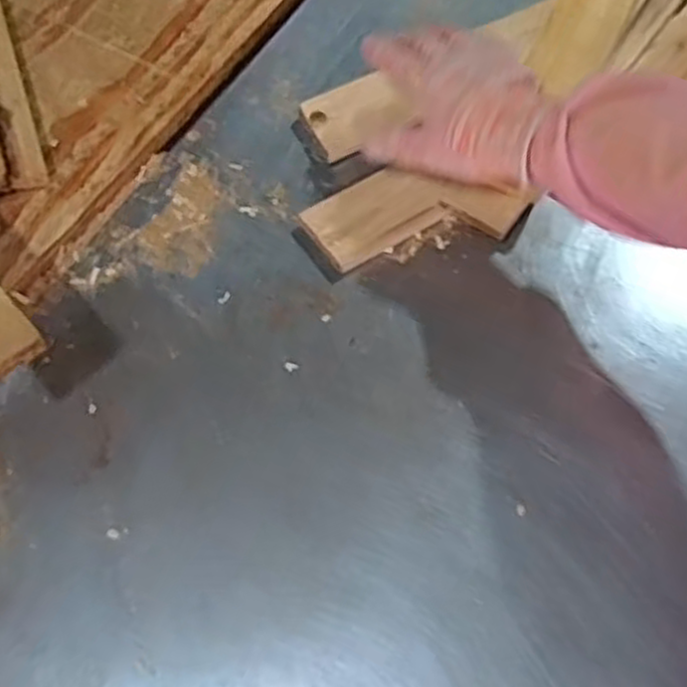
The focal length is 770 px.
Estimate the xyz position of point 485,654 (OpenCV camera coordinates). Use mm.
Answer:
(91, 196, 500)

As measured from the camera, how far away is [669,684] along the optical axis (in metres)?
0.49

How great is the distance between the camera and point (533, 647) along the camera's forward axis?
49.9 centimetres

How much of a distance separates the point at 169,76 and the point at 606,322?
42.6 cm

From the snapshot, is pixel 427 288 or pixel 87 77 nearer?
pixel 427 288

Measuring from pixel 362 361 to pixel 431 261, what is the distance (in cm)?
9.9

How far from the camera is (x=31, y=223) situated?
0.62 metres

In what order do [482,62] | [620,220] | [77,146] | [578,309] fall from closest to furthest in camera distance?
[620,220] → [482,62] → [578,309] → [77,146]

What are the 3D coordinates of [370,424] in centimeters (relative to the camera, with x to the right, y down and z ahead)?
(2.0, 5.7, 56.0)

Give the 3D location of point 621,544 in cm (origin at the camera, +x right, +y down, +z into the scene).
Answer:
(18.7, 13.4, 51.4)

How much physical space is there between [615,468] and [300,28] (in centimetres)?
47.7

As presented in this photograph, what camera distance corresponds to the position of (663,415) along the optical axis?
0.54 metres

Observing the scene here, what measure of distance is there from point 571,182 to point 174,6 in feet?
1.44

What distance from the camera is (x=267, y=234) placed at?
0.62 m

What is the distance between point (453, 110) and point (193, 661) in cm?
39.5

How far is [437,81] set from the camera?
52.3cm

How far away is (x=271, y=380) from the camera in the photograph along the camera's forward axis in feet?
1.90

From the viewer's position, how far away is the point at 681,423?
1.763 feet

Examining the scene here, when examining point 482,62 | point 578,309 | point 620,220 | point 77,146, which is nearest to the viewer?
point 620,220

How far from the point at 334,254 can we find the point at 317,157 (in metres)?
0.10

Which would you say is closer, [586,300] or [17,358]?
[17,358]

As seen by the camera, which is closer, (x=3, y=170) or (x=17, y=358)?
(x=17, y=358)

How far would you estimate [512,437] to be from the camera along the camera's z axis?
54.7 cm
